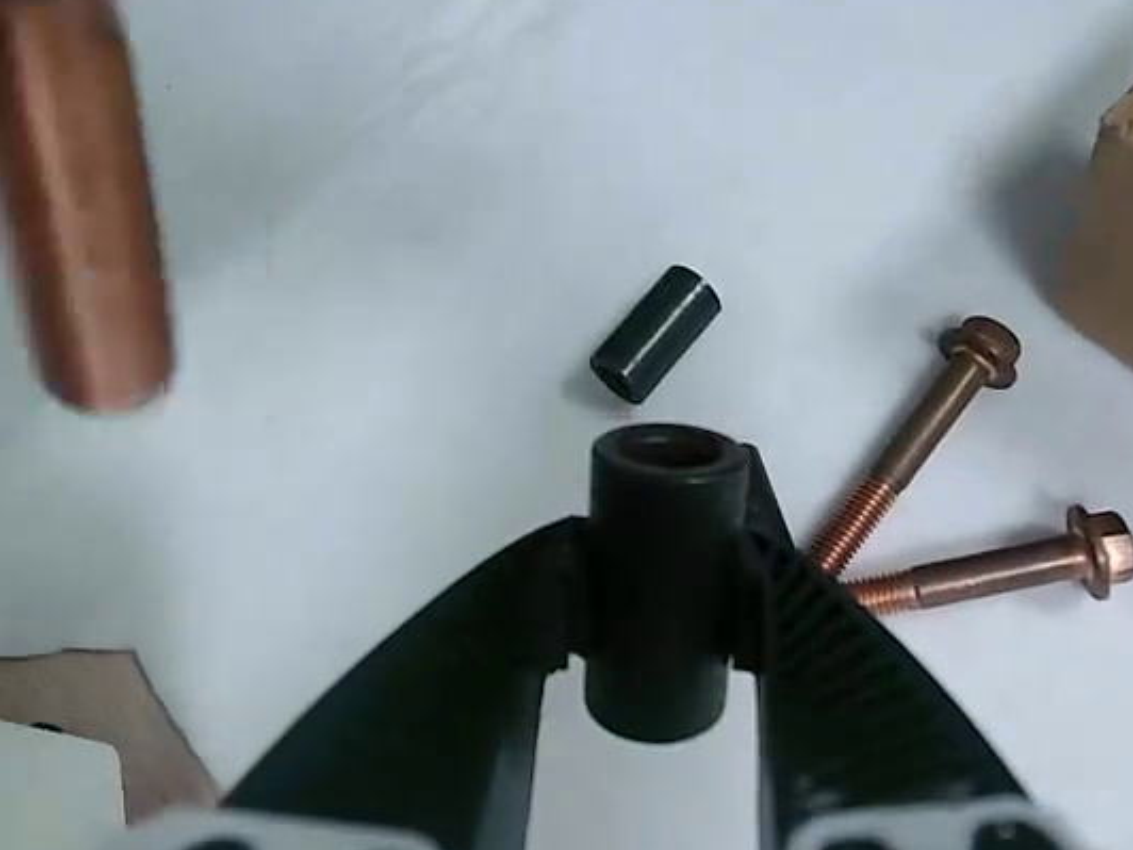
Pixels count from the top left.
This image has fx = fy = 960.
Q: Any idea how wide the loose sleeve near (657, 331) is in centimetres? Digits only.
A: 1.7
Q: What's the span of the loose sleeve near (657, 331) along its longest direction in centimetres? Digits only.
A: 3.8
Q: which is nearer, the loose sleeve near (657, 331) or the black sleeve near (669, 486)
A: black sleeve
